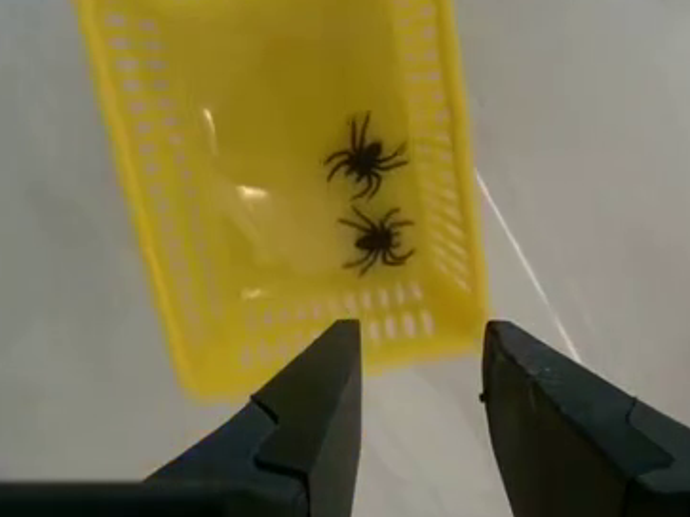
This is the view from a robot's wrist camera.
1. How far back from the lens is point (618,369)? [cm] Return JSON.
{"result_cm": 28.8}
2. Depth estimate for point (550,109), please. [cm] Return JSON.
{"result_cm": 25.4}
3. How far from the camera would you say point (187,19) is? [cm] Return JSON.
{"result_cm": 23.5}
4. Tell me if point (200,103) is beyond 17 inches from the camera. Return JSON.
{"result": false}
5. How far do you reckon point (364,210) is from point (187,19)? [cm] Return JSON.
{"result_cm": 10.0}
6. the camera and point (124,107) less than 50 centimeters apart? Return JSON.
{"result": true}
